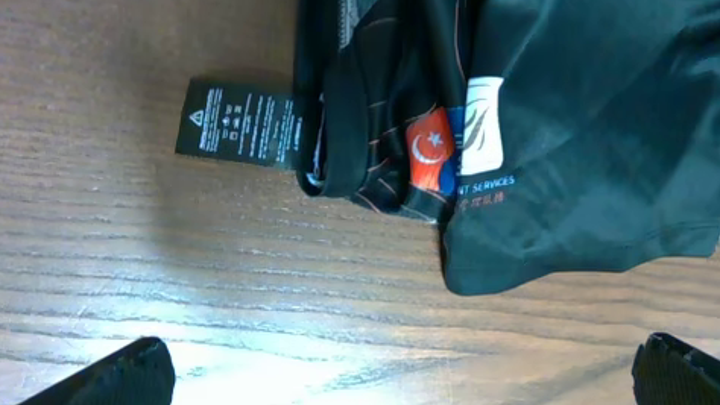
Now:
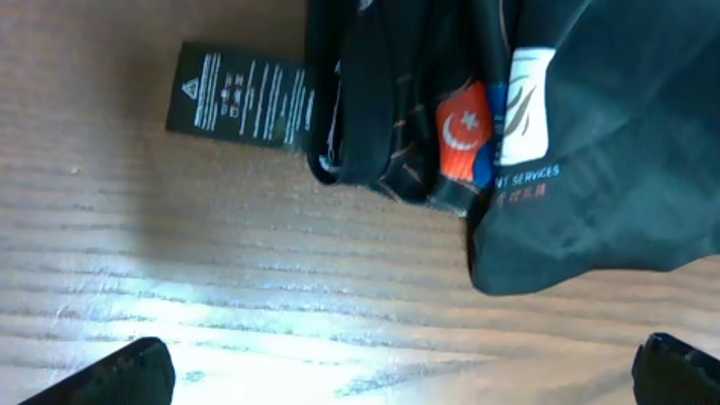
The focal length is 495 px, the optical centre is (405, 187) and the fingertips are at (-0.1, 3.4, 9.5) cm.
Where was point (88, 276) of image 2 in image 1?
[105, 281]
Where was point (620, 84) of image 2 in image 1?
[564, 105]
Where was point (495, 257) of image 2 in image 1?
[463, 258]
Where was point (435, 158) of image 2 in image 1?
[406, 172]
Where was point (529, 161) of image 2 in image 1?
[486, 172]
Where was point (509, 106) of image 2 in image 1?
[466, 124]
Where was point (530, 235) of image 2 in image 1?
[493, 237]
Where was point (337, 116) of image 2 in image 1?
[322, 137]
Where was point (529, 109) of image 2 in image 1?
[484, 127]
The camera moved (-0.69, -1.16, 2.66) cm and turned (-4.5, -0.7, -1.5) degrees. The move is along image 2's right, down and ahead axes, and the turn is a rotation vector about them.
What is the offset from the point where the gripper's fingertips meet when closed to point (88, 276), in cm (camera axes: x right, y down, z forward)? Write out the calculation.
Match in image 1: (105, 281)
Lens distortion: small
Corrected for the turn = (105, 281) rotated by (4.5, 0.7, 1.5) degrees = (115, 233)
Shift in y = 233 − 276 = -43 px
Pixels from centre = 233 − 187 = 46 px
Depth = (focal length × move down − pixels from centre × move ahead) ÷ shift = (495 × (-1.16) − 46 × 2.66) ÷ (-43) = (-574.2 − 122.36) ÷ (-43) = -696.56 ÷ (-43) = 16.2 cm
Right of the camera ≈ -10.5 cm
Down from the camera ≈ 3.0 cm
Offset = (right, down, depth) − fingertips = (-10.5, 3.0, 16.2) − (-0.1, 3.4, 9.5) = (-10.4, -0.4, 6.7) cm
If I closed now, would that point be between the fingertips? no
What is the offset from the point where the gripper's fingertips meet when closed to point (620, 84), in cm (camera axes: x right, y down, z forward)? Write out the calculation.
Match in image 1: (564, 105)
Lens distortion: small
Corrected for the turn = (564, 105) rotated by (4.5, 0.7, 1.5) degrees = (576, 68)
Shift in x = 576 − 620 = -44 px
Pixels from centre = 576 − 405 = 171 px
Depth = (focal length × move right − pixels from centre × move ahead) ÷ shift = (495 × (-0.69) − 171 × 2.66) ÷ (-44) = (-341.55 − 454.86) ÷ (-44) = -796.41 ÷ (-44) = 18.1 cm
Right of the camera = (x − centre x) × depth ÷ focal length = (620 − 405) × 18.1 ÷ 495 = 7.9 cm
Down from the camera = (y − centre y) × depth ÷ focal length = (84 − 187) × 18.1 ÷ 495 = -3.8 cm
Offset = (right, down, depth) − fingertips = (7.9, -3.8, 18.1) − (-0.1, 3.4, 9.5) = (8.0, -7.2, 8.6) cm
If I closed now, would that point be between the fingertips? no
